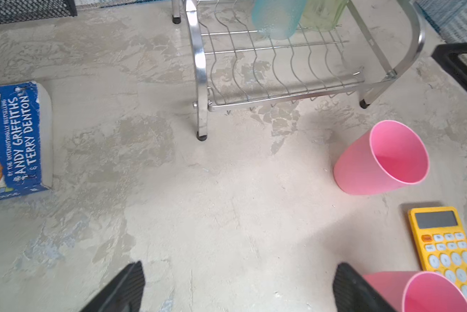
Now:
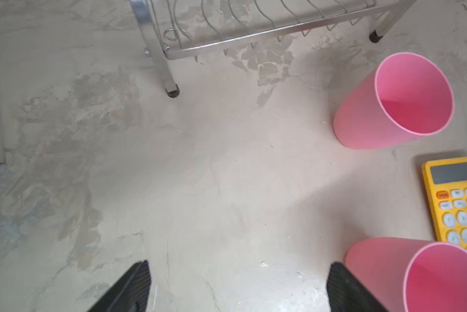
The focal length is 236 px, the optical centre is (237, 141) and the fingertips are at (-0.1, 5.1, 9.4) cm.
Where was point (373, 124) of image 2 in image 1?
[367, 173]
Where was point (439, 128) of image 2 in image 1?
[420, 178]
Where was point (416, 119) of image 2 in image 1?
[402, 171]
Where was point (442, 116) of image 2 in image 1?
[421, 170]
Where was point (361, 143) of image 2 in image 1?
[358, 189]
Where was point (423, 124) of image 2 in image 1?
[408, 175]
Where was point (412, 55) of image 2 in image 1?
[395, 122]
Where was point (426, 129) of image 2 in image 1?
[410, 179]
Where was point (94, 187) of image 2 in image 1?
[130, 215]
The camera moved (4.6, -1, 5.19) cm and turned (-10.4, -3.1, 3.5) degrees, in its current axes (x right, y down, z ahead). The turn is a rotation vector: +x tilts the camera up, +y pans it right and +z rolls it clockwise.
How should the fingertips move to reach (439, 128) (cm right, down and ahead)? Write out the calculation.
In image 1: (420, 178)
Lens distortion: small
Without the rotation = (420, 178) rotated by (10.4, 3.1, -3.5) degrees = (440, 124)
Shift in y = 124 - 128 = -4 px, too small to triangulate
Depth ~ 21.6 cm
Right of the camera = (x - centre x) * depth / focal length = (439 - 237) * 21.6 / 236 = 18.5 cm
Down from the camera = (y - centre y) * depth / focal length = (128 - 141) * 21.6 / 236 = -1.2 cm
Offset = (right, down, depth) - fingertips = (18.5, -1.2, 21.6) - (-0.1, 5.1, 9.4) = (18.6, -6.3, 12.2) cm
Between the fingers? no
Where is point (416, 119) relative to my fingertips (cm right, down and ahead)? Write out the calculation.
In image 1: (402, 171)
Lens distortion: small
Without the rotation = (402, 171) rotated by (10.4, 3.1, -3.5) degrees = (422, 117)
Shift in x = 422 - 416 = 6 px, too small to triangulate
Depth ~ 25.3 cm
Right of the camera ~ 19.4 cm
Down from the camera ~ -2.2 cm
Offset = (right, down, depth) - fingertips = (19.4, -2.2, 25.3) - (-0.1, 5.1, 9.4) = (19.5, -7.3, 15.9) cm
Between the fingers? no
